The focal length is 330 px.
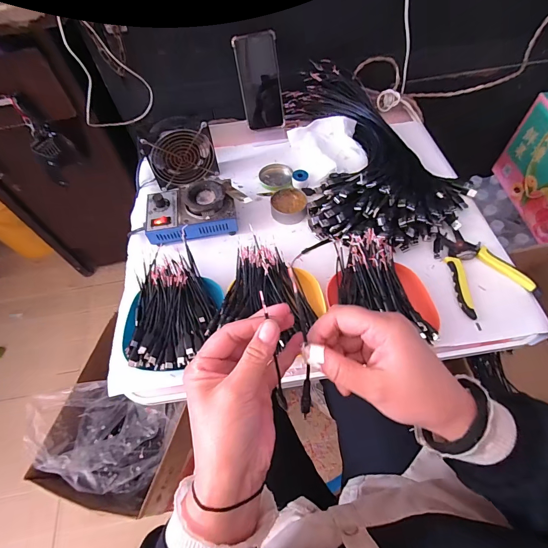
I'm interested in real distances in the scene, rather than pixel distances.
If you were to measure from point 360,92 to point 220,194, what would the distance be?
369mm

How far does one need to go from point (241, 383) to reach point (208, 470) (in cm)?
6.1

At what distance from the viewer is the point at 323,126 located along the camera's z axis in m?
0.66

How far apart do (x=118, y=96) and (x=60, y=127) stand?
0.16 m

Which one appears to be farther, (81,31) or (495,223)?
(495,223)

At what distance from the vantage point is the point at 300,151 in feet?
2.13

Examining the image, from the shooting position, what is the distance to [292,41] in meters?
1.02

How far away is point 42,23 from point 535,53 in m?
0.94

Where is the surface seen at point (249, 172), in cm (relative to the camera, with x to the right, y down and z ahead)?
(-4.8, -19.8, 64.7)

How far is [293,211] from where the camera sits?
0.58 metres

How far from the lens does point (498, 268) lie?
0.49m

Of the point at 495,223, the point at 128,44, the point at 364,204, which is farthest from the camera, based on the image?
the point at 495,223

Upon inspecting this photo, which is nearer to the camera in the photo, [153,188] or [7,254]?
[153,188]

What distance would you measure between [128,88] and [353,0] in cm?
73.1

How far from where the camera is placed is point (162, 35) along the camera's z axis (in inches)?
22.94

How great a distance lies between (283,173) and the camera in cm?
64.0

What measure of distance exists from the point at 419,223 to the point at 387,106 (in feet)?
1.08

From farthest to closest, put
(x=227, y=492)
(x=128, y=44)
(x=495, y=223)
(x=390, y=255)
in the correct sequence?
(x=495, y=223), (x=128, y=44), (x=390, y=255), (x=227, y=492)

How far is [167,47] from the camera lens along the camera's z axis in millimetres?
598

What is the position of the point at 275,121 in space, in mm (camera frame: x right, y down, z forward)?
(4, -315, 684)

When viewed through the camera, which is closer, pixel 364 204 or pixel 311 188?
pixel 364 204

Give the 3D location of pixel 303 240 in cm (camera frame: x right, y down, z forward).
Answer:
(5.0, -5.6, 55.3)

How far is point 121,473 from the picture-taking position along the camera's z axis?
2.184 ft
